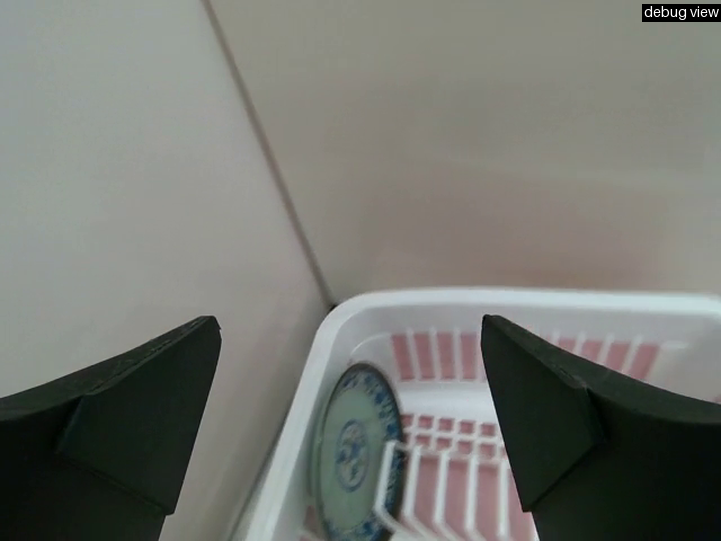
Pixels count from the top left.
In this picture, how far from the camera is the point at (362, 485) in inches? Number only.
14.0
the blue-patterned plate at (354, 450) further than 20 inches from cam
No
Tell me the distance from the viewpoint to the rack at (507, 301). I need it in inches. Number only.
13.5
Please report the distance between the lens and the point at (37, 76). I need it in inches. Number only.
9.6
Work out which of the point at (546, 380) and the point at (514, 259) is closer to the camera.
point at (546, 380)
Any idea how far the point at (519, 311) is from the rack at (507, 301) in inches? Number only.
0.5
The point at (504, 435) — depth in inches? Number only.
4.9
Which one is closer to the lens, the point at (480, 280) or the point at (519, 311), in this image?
point at (519, 311)
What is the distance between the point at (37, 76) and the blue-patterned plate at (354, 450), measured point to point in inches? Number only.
12.8
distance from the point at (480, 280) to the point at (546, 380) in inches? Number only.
15.3
